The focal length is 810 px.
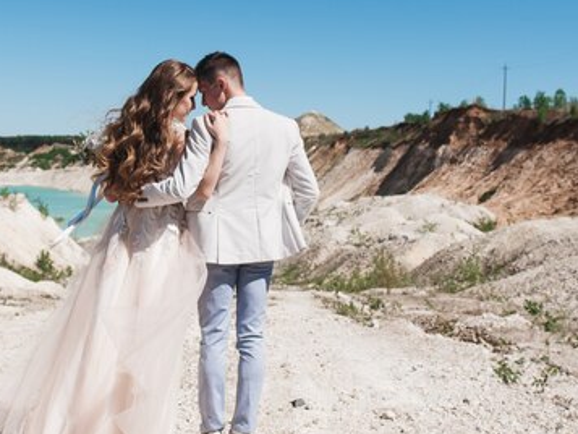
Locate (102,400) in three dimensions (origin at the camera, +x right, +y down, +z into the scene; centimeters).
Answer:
(-96, 95, 415)

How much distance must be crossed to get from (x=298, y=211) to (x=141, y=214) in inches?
39.9

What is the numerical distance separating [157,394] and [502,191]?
3553 centimetres

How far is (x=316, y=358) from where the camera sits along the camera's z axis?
26.4ft

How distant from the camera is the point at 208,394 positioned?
4502 mm

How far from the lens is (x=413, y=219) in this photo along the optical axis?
25696 mm

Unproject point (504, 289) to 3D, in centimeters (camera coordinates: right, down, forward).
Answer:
(334, 112, 1308)

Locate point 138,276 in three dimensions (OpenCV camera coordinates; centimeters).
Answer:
(-81, 32, 432)

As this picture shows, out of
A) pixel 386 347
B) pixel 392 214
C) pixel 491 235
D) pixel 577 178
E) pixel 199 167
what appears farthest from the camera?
pixel 577 178

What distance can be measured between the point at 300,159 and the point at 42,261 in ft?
57.3

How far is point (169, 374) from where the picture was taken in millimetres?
4261

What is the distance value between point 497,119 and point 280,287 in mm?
29238

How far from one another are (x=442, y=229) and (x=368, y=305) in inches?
402

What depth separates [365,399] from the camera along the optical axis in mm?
6569

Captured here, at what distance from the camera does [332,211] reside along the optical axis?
33161 mm

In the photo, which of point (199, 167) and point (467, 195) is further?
point (467, 195)

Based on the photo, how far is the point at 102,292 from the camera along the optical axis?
4.28 metres

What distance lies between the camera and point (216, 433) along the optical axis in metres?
4.63

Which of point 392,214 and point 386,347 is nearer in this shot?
point 386,347

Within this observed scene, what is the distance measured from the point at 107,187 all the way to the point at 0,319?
642 centimetres

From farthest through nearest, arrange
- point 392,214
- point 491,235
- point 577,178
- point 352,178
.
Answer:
1. point 352,178
2. point 577,178
3. point 392,214
4. point 491,235

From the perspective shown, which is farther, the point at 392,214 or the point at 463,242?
the point at 392,214

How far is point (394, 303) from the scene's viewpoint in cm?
1276
